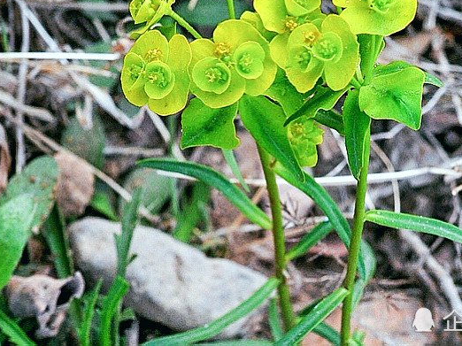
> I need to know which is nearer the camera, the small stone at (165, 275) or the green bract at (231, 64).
The green bract.
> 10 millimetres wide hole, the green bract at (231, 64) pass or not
No.
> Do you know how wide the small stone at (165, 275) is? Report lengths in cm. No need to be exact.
3 centimetres.
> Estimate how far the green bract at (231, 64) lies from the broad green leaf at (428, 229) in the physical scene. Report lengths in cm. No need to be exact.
9 centimetres.
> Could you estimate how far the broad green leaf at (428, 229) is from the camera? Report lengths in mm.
338 millimetres.
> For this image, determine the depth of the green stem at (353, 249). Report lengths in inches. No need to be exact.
13 inches.
